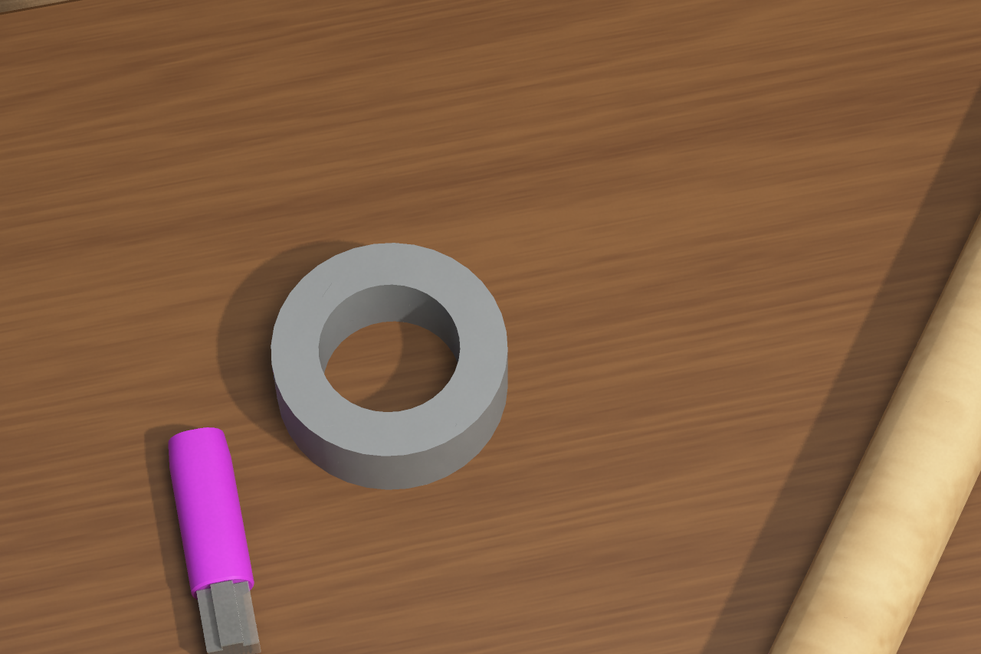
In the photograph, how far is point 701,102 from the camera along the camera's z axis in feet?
2.491

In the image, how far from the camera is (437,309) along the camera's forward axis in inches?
28.32

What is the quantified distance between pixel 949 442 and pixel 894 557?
0.031m

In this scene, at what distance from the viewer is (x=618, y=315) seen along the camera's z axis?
73.4cm

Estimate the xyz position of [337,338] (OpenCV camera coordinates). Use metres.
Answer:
(-0.035, 0.003, 0.728)

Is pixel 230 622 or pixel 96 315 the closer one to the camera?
pixel 230 622

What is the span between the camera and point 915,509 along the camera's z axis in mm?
685

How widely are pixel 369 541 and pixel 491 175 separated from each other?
0.321 feet

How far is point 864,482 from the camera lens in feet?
2.270

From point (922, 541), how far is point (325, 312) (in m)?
0.144

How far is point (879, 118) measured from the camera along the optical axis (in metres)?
0.757

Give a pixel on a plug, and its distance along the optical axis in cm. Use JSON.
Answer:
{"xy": [214, 539], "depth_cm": 69.7}

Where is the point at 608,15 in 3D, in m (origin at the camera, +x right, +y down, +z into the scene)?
(0.029, -0.076, 0.770)

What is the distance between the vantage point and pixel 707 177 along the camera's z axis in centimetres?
75.0

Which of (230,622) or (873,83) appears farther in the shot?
(873,83)

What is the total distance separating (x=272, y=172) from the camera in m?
0.752

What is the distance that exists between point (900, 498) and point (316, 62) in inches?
7.26
